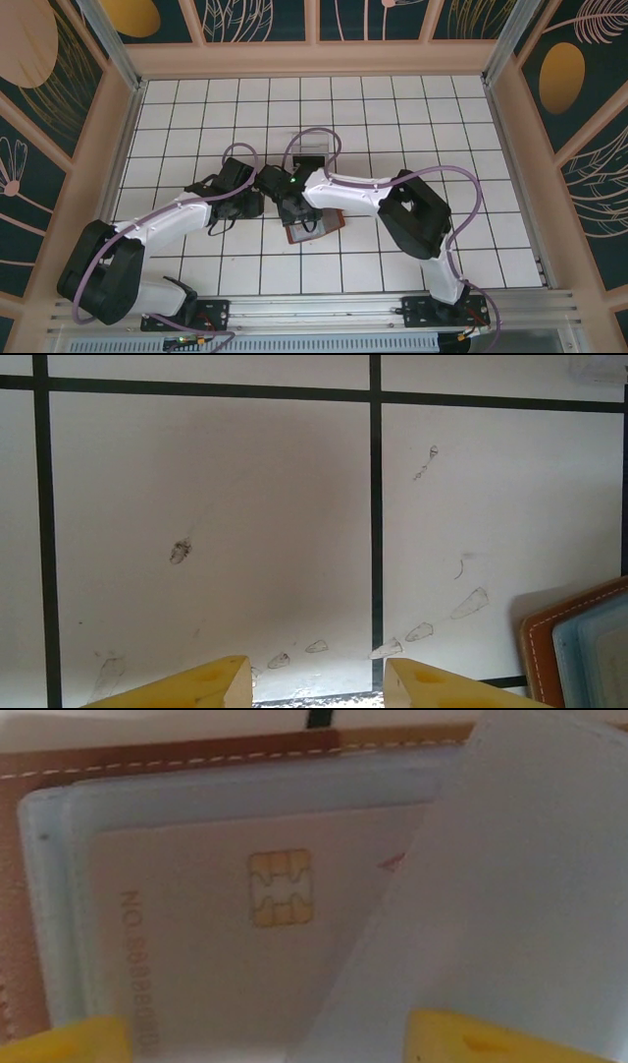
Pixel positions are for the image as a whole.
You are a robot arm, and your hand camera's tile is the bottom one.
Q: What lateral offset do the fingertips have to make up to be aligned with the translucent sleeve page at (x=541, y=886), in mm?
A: 39 millimeters right
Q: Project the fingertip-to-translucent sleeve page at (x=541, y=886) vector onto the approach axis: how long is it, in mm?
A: 12 millimeters
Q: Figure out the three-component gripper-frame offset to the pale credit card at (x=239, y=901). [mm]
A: 4 millimeters left, 17 millimeters up and 13 millimeters forward
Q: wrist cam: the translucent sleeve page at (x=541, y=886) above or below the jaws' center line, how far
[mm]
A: 20 millimeters up
